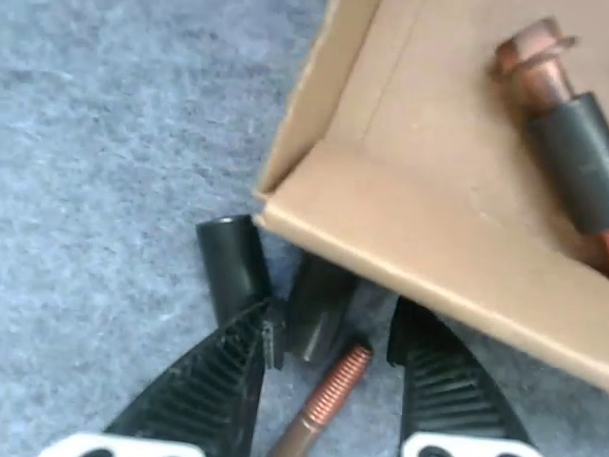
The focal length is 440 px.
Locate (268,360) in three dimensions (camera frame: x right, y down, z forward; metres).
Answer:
(-0.009, 0.033, 0.111)

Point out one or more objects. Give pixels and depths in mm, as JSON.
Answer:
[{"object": "black cylindrical sleeve", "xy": [318, 302], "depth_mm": 123}, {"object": "copper-coloured bolt", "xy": [326, 390], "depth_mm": 136}]

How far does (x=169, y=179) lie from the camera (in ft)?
0.464

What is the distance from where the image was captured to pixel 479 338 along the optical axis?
0.134m

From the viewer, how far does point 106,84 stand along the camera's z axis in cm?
14.1

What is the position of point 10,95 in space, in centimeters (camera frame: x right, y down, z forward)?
(-9.5, -4.3, 14.5)

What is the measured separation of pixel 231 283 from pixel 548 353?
0.264 ft

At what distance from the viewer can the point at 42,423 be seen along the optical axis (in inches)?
6.14

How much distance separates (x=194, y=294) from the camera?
0.144 meters

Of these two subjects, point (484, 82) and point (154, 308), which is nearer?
point (484, 82)

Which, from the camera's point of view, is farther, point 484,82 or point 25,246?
point 25,246

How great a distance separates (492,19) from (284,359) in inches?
4.69

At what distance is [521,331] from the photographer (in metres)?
0.080

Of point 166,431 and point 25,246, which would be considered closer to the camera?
point 166,431

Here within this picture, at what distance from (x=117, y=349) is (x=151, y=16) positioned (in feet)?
0.351

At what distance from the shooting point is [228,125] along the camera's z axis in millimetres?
137

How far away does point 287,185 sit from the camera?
0.091m

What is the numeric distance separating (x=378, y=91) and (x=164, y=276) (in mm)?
88
